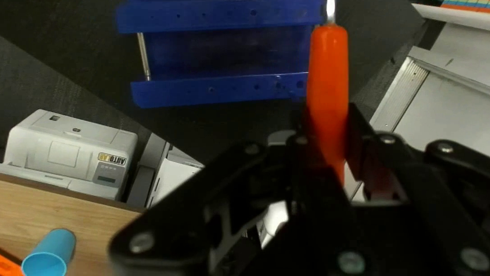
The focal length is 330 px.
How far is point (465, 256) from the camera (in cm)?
6.7
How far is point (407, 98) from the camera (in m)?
1.722
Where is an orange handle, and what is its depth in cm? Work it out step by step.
Pixel: (328, 73)
Edge pixels: (305, 102), (348, 104)
Size in the image = √((348 − 305)² + (104 − 102)²) = 43 px
Real size ≈ 2.0 cm
Distance = focal length × real size ÷ size in the image = 330 × 2.0 ÷ 43 = 15.3 cm
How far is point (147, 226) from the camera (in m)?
0.083
